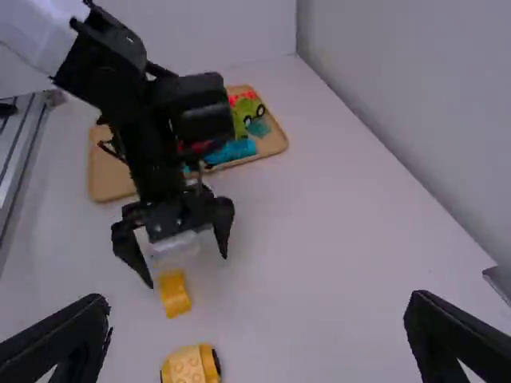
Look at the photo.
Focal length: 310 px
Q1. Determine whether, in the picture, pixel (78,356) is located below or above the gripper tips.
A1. below

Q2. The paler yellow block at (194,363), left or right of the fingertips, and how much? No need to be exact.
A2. left: 7 cm

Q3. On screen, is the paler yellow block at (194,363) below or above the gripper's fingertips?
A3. below

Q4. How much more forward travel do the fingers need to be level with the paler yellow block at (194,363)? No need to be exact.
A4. 14 cm

